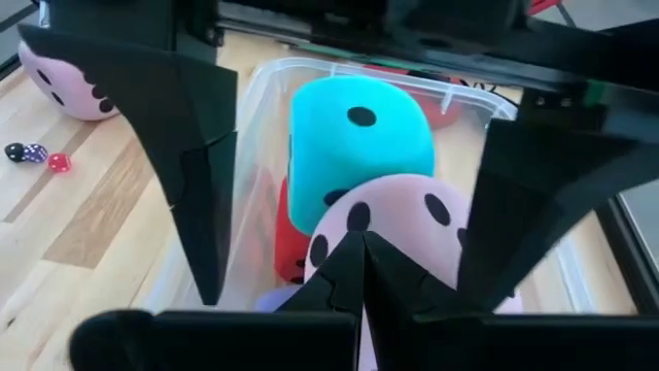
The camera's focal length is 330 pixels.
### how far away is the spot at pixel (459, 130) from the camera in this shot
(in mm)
446 millimetres

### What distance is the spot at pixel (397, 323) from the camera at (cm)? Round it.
7 centimetres

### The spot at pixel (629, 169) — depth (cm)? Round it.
8 centimetres

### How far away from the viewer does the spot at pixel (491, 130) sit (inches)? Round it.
5 inches

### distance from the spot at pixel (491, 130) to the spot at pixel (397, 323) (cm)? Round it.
8 centimetres

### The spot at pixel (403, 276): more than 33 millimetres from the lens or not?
yes

